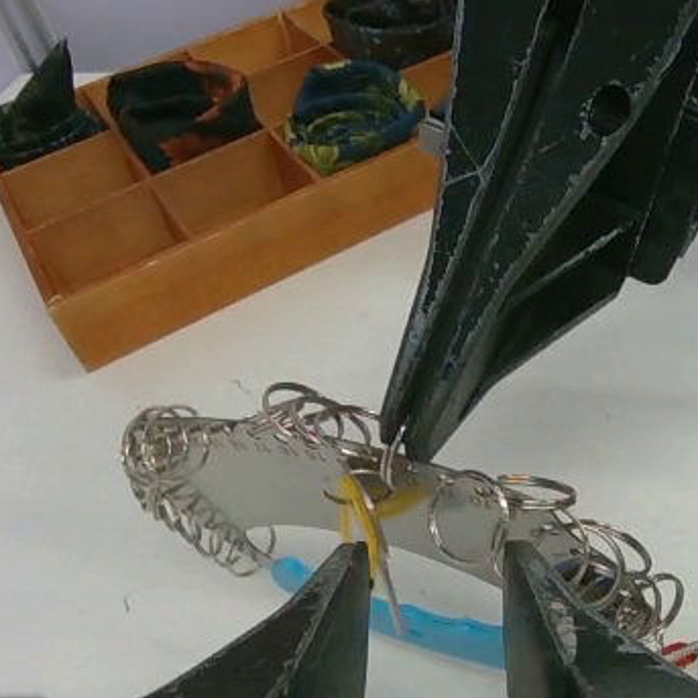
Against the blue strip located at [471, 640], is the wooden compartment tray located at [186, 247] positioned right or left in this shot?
left
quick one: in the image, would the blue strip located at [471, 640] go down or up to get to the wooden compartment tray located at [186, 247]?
up
